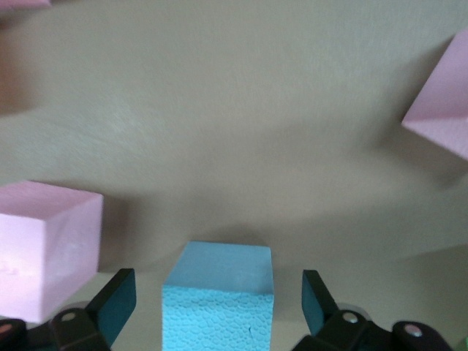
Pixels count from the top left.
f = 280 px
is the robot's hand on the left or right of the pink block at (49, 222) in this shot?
Right
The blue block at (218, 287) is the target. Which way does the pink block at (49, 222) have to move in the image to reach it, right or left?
Right
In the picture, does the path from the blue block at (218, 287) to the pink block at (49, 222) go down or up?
Up
